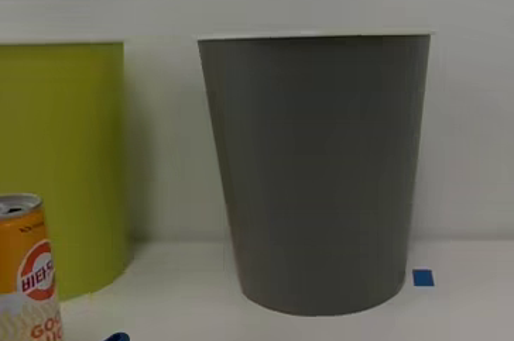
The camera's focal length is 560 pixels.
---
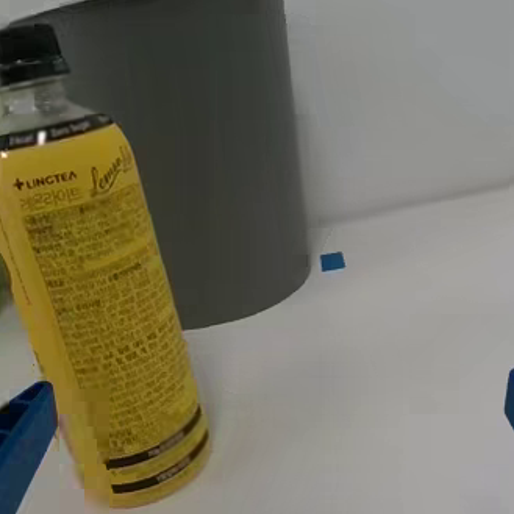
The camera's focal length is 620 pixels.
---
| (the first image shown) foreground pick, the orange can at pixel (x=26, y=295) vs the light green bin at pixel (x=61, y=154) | the orange can |
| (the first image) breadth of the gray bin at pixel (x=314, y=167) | 0.17 meters |
